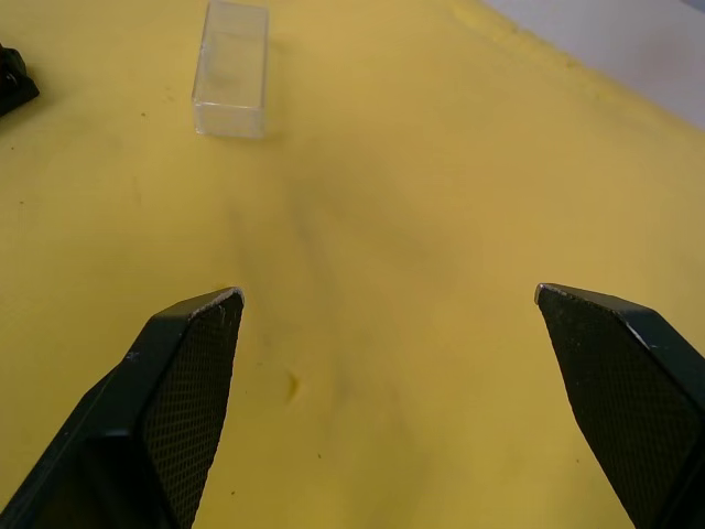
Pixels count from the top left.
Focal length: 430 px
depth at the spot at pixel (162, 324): 7 centimetres.
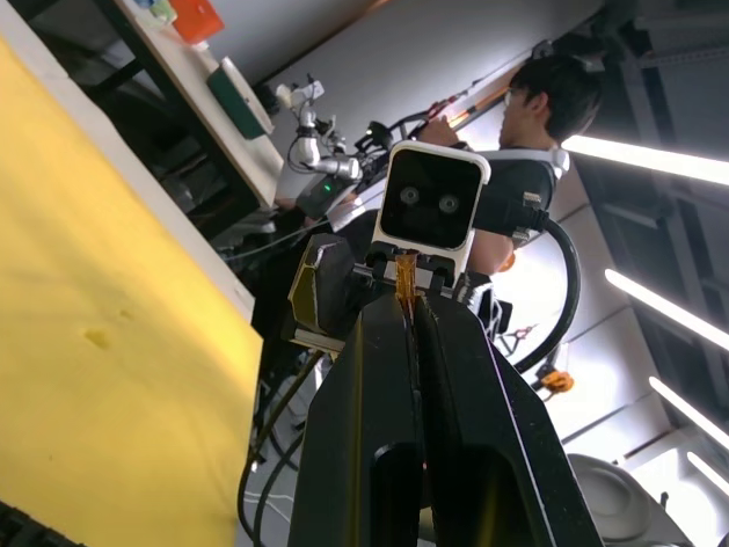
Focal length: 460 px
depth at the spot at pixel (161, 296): 42 centimetres.
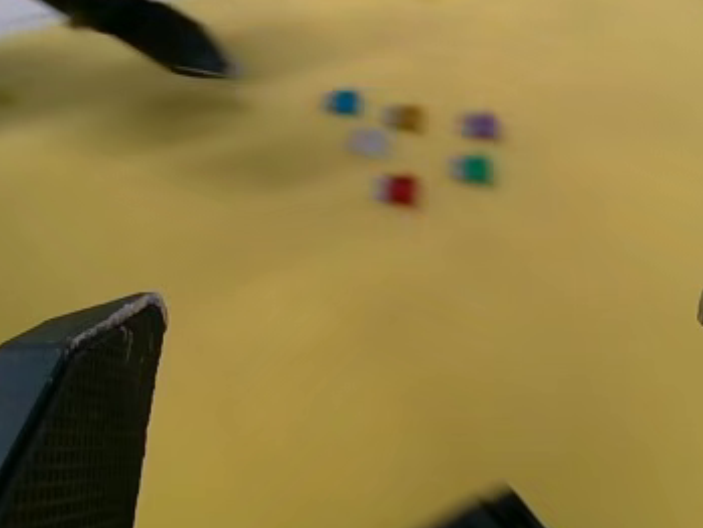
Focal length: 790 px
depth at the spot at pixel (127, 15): 38 centimetres.
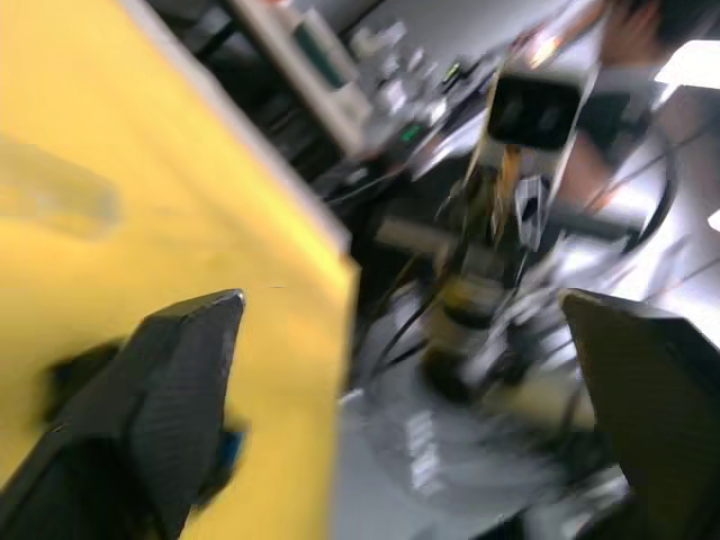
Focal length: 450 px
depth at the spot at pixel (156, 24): 55 centimetres.
